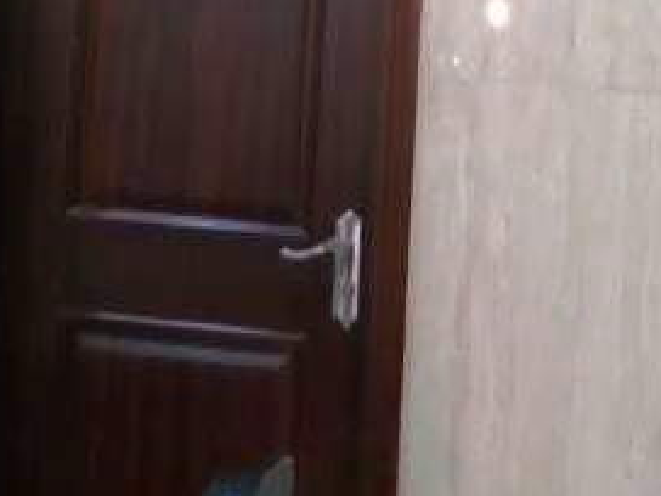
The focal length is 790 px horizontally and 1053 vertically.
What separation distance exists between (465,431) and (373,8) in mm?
568

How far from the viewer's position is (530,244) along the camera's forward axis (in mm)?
1209

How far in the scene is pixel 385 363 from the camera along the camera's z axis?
1.23m

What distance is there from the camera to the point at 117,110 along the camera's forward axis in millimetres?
1456

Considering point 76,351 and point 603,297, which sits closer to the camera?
point 603,297

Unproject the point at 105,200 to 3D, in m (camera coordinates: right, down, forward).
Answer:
(-0.390, -0.065, 1.458)

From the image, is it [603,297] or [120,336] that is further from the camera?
[120,336]

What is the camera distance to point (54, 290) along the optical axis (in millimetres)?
1473

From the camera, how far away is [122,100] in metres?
1.46

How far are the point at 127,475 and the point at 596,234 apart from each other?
0.87 metres

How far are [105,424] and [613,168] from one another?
3.069 ft

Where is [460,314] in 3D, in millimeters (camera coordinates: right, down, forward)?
(210, 78, 1230)

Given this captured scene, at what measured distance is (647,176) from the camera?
3.852ft

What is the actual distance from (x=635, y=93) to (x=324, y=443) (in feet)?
2.24

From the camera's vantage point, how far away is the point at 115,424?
144.9cm

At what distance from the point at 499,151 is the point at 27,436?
0.91 metres

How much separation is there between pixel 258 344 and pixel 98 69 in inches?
18.52

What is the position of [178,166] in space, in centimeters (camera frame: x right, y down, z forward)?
(-26.0, -11.0, 143.2)

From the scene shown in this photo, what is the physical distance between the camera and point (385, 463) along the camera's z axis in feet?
4.03

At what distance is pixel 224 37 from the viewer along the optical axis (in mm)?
1420
